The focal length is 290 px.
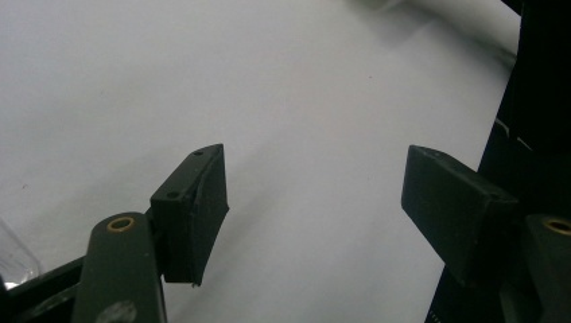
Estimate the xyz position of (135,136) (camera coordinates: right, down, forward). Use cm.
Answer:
(-7.7, -1.3, 15.0)

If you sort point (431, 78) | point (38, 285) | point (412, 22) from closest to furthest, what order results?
point (38, 285)
point (431, 78)
point (412, 22)

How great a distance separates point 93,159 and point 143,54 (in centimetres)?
7.5

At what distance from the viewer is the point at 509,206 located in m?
0.068

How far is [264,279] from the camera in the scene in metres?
0.138

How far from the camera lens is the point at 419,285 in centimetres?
16.4

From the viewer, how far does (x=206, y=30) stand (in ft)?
0.666

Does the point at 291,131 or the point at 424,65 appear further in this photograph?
the point at 424,65

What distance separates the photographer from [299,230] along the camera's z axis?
0.156m

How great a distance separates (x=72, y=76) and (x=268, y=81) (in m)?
0.113

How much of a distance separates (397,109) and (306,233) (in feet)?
0.444

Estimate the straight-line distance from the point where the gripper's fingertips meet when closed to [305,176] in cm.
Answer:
6.1

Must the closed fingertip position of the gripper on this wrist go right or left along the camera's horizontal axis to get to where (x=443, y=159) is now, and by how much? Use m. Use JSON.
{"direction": "right", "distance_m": 0.038}

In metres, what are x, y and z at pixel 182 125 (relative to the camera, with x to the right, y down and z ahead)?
(-0.057, -0.020, 0.162)

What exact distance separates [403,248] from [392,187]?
3.9cm

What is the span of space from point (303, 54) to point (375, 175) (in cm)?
10.8

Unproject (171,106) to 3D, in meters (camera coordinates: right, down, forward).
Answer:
(-0.064, -0.031, 0.165)

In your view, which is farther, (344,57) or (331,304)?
(344,57)

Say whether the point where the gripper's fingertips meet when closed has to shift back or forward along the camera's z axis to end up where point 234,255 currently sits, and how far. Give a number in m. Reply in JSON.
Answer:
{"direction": "forward", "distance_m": 0.026}

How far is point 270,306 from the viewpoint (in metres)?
0.133

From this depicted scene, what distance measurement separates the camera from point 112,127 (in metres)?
0.148

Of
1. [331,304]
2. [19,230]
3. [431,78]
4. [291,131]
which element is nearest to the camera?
[19,230]

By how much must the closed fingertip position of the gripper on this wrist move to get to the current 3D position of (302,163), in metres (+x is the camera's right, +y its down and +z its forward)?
(0.000, -0.005, 0.065)

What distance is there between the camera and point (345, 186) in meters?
0.180

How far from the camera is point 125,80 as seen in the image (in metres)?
0.164

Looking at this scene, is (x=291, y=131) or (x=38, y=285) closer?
(x=38, y=285)

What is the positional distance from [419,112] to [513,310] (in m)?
0.203
